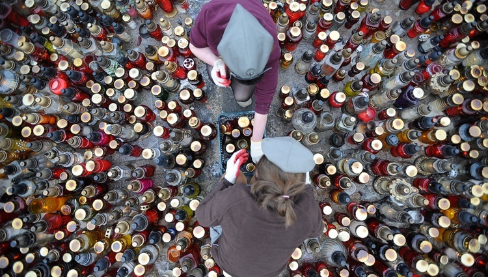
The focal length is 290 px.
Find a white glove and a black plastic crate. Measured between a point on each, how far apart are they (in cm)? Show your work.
White glove: at (235, 165), depth: about 145.4 cm
Black plastic crate: at (222, 137), depth: about 189.5 cm
Offset in the image plane: about 17.5 cm
Depth offset = 189.5 - 145.4 = 44.1 cm
Distance = sqrt(offset in the image plane^2 + depth offset^2) = sqrt(17.5^2 + 44.1^2) = 47.4 cm
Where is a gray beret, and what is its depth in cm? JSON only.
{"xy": [245, 44], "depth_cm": 108.7}
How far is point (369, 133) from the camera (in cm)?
183.7
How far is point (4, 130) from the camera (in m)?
1.750
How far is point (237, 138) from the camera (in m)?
1.807
